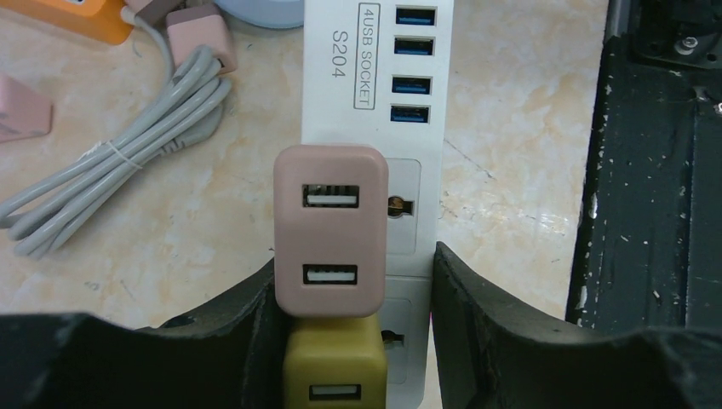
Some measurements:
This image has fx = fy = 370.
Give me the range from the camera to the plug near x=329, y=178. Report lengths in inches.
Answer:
3.2
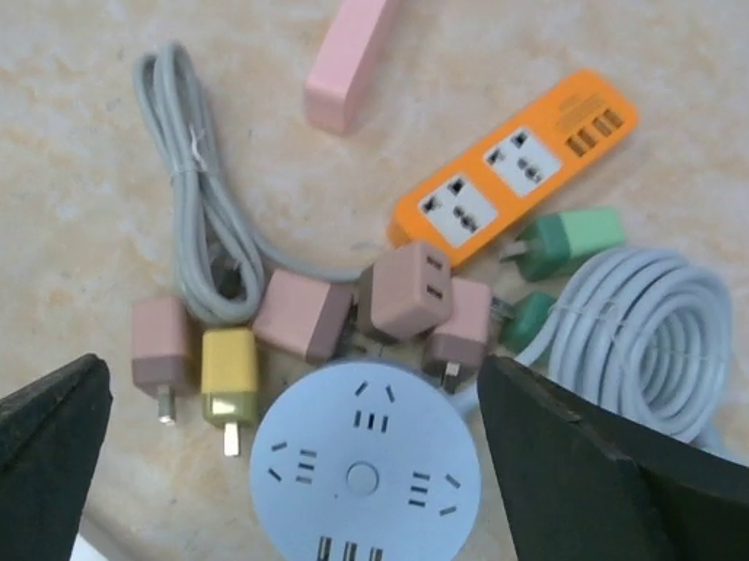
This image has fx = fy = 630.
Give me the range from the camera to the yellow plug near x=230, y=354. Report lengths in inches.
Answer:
12.2
